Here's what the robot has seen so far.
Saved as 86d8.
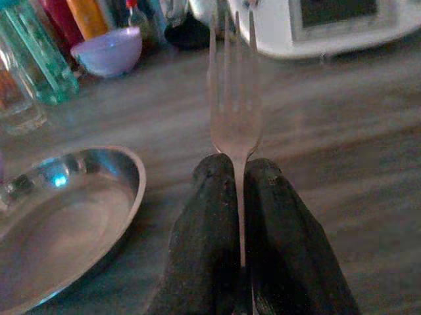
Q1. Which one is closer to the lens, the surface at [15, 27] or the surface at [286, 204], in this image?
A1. surface at [286, 204]

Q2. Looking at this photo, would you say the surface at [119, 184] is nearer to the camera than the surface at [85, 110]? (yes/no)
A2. Yes

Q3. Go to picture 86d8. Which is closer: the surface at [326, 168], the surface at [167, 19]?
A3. surface at [326, 168]

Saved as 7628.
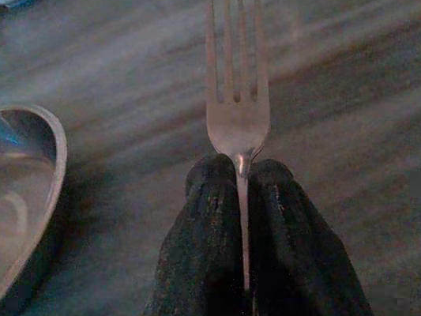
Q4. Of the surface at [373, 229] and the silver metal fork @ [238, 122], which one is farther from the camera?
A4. silver metal fork @ [238, 122]

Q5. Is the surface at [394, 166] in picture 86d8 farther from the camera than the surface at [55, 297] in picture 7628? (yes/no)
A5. Yes

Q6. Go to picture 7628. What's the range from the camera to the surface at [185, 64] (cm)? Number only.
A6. 17.8

